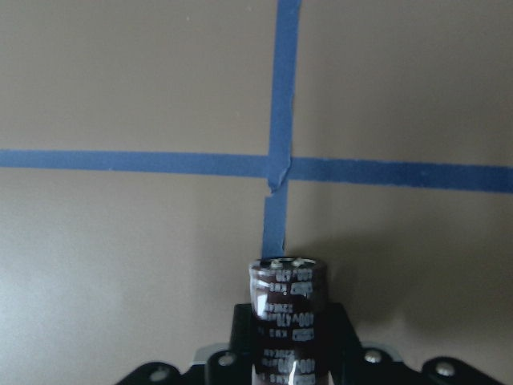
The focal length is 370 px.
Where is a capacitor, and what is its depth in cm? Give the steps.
Location: (287, 286)
Edges: (253, 322), (327, 320)
Size in the image = √((327 − 253)² + (322 − 320)²) = 74 px
Actual size ≈ 2.5 cm
Depth = focal length × actual size / size in the image = 370 × 2.5 / 74 = 12.5 cm
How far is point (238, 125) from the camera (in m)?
0.167
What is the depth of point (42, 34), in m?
0.199
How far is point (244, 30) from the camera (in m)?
0.165
